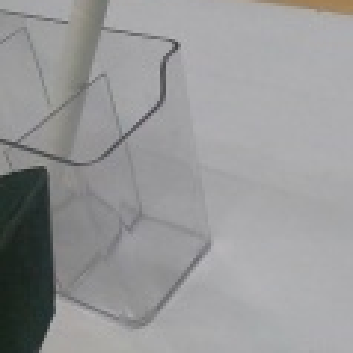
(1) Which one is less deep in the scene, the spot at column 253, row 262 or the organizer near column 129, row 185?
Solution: The organizer near column 129, row 185
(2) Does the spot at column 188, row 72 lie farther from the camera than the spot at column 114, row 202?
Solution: Yes
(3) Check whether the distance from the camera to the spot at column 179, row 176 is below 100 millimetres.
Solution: No
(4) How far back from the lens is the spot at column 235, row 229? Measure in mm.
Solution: About 301 millimetres
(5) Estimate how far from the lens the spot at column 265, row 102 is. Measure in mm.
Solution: About 380 millimetres
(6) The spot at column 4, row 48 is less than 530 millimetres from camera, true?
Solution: Yes
